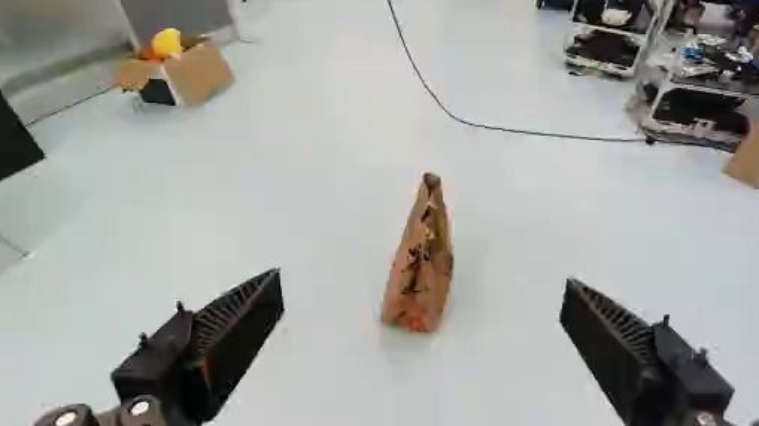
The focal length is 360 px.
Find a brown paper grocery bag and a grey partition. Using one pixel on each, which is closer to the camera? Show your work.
Brown paper grocery bag: pixel (421, 267), depth ≈ 97.3 cm
Grey partition: pixel (18, 17), depth ≈ 174.6 cm
Depths: 97.3 < 174.6
Answer: brown paper grocery bag
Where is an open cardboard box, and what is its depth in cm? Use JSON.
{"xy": [200, 75], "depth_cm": 213.3}
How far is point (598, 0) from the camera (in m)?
2.530
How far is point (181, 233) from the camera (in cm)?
137.3
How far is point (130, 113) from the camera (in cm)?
208.7
